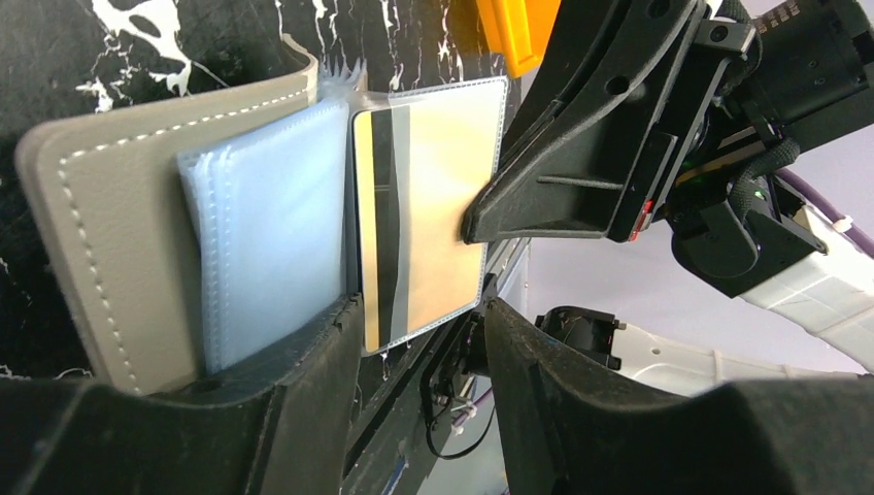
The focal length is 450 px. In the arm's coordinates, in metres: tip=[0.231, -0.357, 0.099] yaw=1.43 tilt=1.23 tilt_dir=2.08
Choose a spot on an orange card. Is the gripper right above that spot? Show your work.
Orange card: at (433, 206)
Going straight down, the gripper lands at: (401, 301)
Error right in the picture ≈ 0.006 m
Error up in the picture ≈ 0.032 m
Picture right, in the arm's axes = (cos(yaw), sin(yaw)) = (cos(1.43), sin(1.43)) = (0.140, 0.990)
Picture up, in the arm's axes = (-sin(yaw), cos(yaw)) = (-0.990, 0.140)
Move = error right · picture right + error up · picture up = 0.006 · (0.140, 0.990) + 0.032 · (-0.990, 0.140) = (-0.031, 0.010) m
Target = tip + move = (0.231, -0.357) + (-0.031, 0.010) = (0.200, -0.347) m
Distance to move = √((-0.031)² + 0.010²) = 0.033 m
Lined up (within 0.02 m)? 0.033 ≥ 0.02, so no
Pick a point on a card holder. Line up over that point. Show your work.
Card holder: at (114, 248)
Going straight down, the gripper lands at: (401, 301)
Error right in the picture ≈ -0.079 m
Error up in the picture ≈ 0.036 m
Picture right, in the arm's axes = (cos(yaw), sin(yaw)) = (cos(1.43), sin(1.43)) = (0.140, 0.990)
Picture up, in the arm's axes = (-sin(yaw), cos(yaw)) = (-0.990, 0.140)
Move = error right · picture right + error up · picture up = -0.079 · (0.140, 0.990) + 0.036 · (-0.990, 0.140) = (-0.047, -0.073) m
Target = tip + move = (0.231, -0.357) + (-0.047, -0.073) = (0.184, -0.430) m
Distance to move = √((-0.047)² + (-0.073)²) = 0.087 m
Lined up already (within 0.02 m)? 0.087 ≥ 0.02, so no
